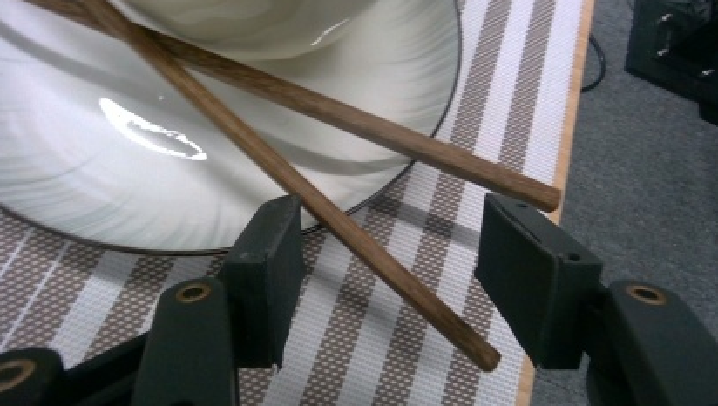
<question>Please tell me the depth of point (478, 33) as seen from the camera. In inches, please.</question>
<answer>7.2 in</answer>
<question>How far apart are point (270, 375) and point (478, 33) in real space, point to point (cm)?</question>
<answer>17.5 cm</answer>
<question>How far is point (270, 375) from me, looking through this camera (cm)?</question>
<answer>12.4 cm</answer>
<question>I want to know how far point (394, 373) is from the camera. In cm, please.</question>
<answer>12.9 cm</answer>
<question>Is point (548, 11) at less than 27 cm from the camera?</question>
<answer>yes</answer>
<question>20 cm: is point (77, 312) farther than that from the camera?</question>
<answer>no</answer>
